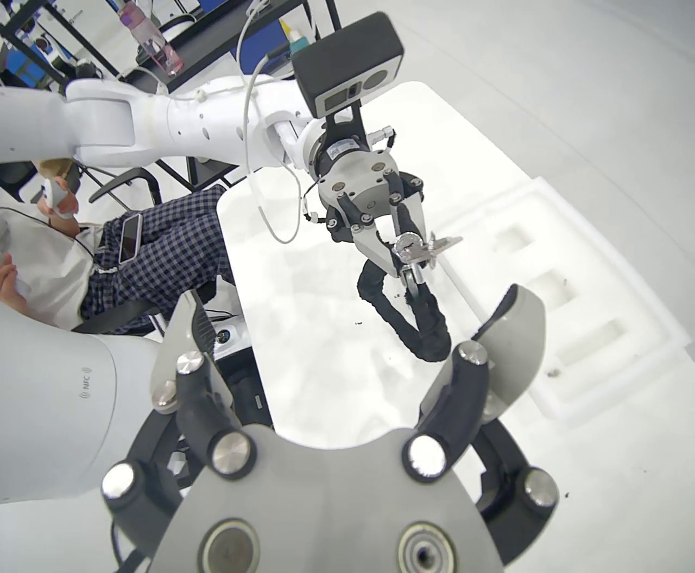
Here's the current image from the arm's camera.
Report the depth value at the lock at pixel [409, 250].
Roughly 18.6 cm.
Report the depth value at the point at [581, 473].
Roughly 29.8 cm.
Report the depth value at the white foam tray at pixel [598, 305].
Roughly 33.5 cm.
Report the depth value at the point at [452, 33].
Roughly 141.6 cm.
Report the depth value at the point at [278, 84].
Roughly 29.4 cm.
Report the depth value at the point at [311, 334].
Roughly 47.9 cm.
